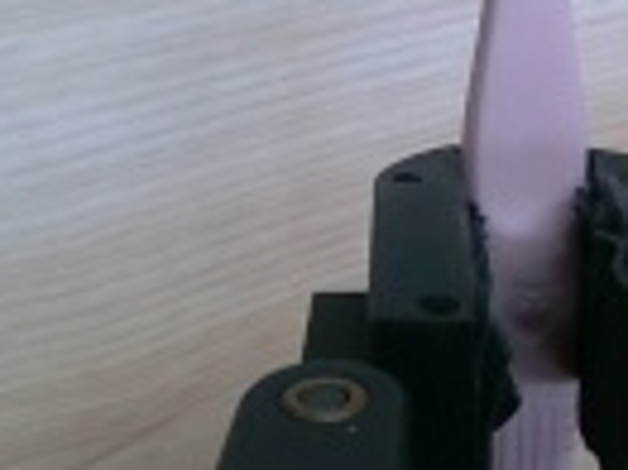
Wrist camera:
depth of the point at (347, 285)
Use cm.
Approx. 19.3 centimeters
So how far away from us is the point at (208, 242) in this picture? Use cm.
Approx. 19.0 centimeters
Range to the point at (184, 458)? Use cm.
Approx. 18.6 centimeters
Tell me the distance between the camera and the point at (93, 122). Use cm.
Approx. 18.9 centimeters
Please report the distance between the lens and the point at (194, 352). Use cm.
Approx. 18.8 centimeters
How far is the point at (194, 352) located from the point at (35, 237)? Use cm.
Approx. 3.4 centimeters
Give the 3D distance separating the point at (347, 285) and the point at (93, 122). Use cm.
Approx. 5.4 centimeters
